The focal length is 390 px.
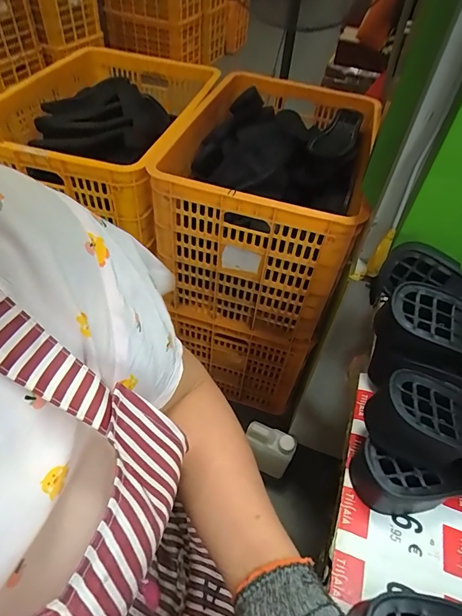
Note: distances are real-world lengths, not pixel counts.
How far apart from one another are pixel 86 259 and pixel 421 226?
21.52 inches

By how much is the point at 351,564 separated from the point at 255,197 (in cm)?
56.5

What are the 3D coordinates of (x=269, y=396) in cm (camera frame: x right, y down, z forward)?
(11.9, 27.0, 118.7)

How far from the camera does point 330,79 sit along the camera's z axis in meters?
2.485

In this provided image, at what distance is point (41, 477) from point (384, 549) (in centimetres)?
29.3

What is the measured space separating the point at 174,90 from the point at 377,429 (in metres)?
1.241

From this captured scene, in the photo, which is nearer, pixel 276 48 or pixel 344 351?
pixel 344 351

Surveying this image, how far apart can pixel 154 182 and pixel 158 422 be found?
1.945 feet

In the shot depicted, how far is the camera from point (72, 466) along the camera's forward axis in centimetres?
23.2

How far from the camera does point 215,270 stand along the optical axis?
88.6 cm

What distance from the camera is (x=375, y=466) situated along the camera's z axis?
0.342 meters

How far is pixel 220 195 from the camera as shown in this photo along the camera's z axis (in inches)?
28.75

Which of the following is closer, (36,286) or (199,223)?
(36,286)

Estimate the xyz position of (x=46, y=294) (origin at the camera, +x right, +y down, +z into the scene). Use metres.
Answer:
(-0.102, -0.008, 0.215)

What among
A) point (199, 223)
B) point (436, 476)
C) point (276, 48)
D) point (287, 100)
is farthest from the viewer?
point (276, 48)

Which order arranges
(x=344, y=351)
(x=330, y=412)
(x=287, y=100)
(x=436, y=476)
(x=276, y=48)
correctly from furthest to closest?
(x=276, y=48)
(x=287, y=100)
(x=330, y=412)
(x=344, y=351)
(x=436, y=476)

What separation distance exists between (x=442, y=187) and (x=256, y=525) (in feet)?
1.562

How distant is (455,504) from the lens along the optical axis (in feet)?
1.206

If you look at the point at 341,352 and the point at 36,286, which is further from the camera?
the point at 341,352

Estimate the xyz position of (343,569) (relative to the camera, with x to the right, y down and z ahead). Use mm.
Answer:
(93, 218, 324)

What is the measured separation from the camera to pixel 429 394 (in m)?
0.352

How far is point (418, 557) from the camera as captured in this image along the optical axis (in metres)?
0.337

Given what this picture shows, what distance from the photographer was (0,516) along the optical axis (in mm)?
196
